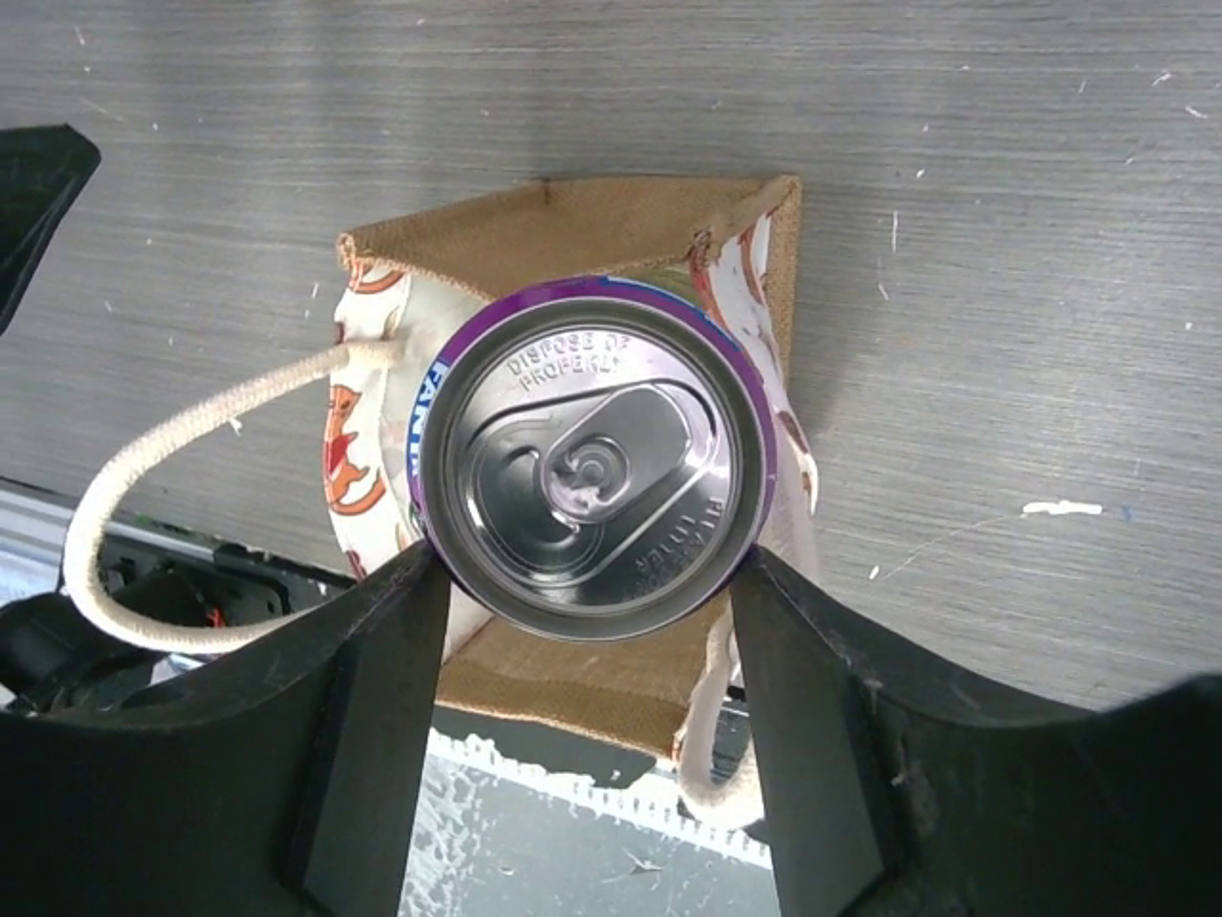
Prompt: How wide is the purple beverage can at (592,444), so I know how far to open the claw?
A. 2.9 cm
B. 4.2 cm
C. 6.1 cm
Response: C. 6.1 cm

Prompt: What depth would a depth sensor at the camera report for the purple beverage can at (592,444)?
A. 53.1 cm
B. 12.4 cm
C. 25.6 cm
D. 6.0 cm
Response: B. 12.4 cm

